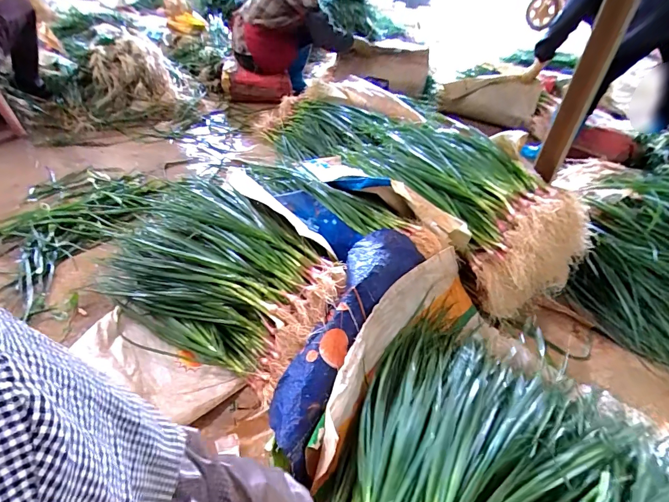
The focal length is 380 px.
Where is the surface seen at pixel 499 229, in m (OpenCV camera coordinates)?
(0.406, -0.054, 0.946)

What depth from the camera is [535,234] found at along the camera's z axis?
90.7cm

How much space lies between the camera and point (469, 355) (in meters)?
0.755

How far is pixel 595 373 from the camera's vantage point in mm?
912

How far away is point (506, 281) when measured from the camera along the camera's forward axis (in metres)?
0.930

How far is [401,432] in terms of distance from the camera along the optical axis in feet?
2.021

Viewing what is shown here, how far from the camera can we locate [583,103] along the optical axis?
96.8cm

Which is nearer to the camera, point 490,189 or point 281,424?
point 281,424

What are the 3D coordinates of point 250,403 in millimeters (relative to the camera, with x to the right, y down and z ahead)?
(-170, 309, 778)

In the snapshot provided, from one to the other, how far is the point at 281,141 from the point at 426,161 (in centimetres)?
80.2

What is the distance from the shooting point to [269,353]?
0.814m

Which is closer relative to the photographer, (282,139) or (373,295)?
(373,295)

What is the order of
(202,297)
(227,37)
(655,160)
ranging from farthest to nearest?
(227,37) → (655,160) → (202,297)

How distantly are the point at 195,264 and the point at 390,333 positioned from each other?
0.450 meters

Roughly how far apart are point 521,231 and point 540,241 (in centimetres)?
4.8

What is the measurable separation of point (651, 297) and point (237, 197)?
1103 mm

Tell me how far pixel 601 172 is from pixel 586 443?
3.032ft

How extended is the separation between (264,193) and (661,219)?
3.448 feet

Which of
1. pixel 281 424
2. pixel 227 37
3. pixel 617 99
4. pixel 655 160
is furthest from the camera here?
pixel 617 99

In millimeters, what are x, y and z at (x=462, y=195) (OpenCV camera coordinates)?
(337, -145, 1011)

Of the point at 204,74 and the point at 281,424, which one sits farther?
the point at 204,74

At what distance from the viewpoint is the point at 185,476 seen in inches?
12.23

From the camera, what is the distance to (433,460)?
22.70 inches
